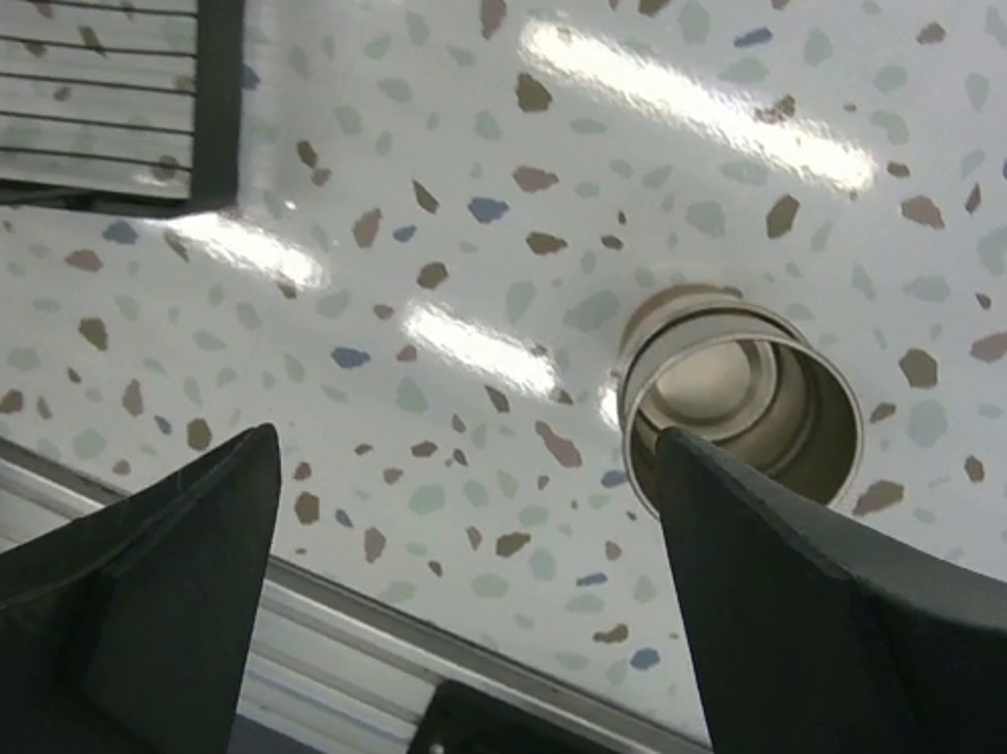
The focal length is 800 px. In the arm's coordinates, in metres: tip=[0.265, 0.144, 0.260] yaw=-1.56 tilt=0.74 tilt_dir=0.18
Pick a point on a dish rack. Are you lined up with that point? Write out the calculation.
Dish rack: at (27, 9)
Going straight down, the gripper lands at: (544, 307)
Gap right in the image: about -0.256 m
Gap up in the image: about 0.146 m
Image right, in the arm's axes = (cos(yaw), sin(yaw)) = (cos(-1.56), sin(-1.56)) = (0.011, -1.000)
Image up, in the arm's axes = (-sin(yaw), cos(yaw)) = (1.000, 0.011)
Move = gap right * image right + gap up * image up = -0.256 * (0.011, -1.000) + 0.146 * (1.000, 0.011) = (0.143, 0.258) m
Target = tip + move = (0.265, 0.144) + (0.143, 0.258) = (0.408, 0.402) m
Length of the move = sqrt(0.143^2 + 0.258^2) = 0.295 m
Lined up (within 0.02 m)? 0.295 >= 0.02, so no
